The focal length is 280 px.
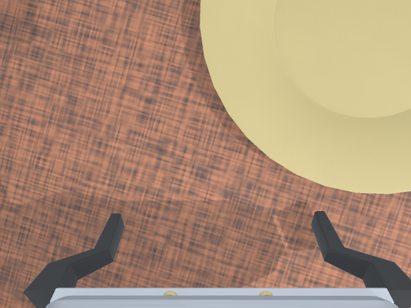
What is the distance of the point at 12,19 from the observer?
152mm

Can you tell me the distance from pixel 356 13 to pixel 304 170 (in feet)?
0.276

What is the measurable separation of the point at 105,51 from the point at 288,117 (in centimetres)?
10.4

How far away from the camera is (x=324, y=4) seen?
0.139 meters

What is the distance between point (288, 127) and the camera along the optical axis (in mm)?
136

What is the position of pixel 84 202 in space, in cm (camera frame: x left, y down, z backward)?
(6.8, 2.8, -15.4)

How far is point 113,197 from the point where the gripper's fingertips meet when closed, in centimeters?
5.9

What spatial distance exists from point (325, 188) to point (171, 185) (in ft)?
0.273

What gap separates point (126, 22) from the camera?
5.86 inches

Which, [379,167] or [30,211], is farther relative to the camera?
[30,211]

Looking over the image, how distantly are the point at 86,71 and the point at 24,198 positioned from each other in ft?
0.262

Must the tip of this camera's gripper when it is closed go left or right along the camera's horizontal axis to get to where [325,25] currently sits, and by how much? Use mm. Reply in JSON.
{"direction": "right", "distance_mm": 55}

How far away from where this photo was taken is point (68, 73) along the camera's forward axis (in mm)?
152

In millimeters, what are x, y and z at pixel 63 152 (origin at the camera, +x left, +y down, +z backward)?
(79, -1, -154)

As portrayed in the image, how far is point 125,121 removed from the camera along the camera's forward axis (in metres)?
0.151

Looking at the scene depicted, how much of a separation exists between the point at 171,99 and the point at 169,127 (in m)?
0.015

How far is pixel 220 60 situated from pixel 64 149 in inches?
3.85

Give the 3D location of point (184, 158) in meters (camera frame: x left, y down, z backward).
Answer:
(0.012, 0.002, -0.151)

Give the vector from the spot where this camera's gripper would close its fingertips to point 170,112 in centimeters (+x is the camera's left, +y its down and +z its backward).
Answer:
(2.5, -5.7, -0.5)

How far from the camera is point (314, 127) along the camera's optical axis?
137 mm

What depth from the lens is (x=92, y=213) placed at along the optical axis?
154 millimetres

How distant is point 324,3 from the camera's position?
5.49 inches
